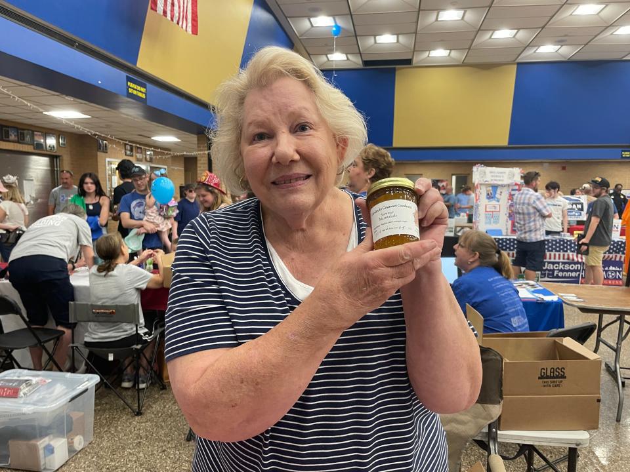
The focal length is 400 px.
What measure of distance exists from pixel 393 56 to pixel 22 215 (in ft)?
30.8

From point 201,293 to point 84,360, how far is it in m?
2.95

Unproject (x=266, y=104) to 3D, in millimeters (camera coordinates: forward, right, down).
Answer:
(844, -102, -279)

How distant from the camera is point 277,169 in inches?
32.8

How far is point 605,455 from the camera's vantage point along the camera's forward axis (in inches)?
97.2

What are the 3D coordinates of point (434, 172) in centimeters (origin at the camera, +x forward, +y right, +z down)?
(1236, 370, -196)

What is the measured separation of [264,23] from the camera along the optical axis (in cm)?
780

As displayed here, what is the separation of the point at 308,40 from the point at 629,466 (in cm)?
981

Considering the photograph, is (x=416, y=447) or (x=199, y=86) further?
(x=199, y=86)

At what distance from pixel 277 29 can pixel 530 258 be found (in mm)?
6831

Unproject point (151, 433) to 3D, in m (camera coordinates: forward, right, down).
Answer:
(2.67, -1.09, 1.33)

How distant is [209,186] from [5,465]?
2.80 metres

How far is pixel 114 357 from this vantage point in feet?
9.39

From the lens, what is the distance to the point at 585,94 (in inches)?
440

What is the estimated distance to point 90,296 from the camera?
3.04m

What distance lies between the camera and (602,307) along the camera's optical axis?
2773 millimetres

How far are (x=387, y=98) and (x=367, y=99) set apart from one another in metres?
0.60

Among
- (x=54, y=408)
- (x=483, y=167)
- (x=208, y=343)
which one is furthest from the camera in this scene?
(x=483, y=167)

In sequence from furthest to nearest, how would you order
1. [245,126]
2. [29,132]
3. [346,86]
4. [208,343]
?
[346,86] > [29,132] > [245,126] > [208,343]

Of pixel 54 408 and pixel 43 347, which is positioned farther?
pixel 43 347

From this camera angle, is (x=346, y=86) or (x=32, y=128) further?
(x=346, y=86)

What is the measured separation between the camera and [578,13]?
8.05 meters

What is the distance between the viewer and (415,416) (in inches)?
33.3
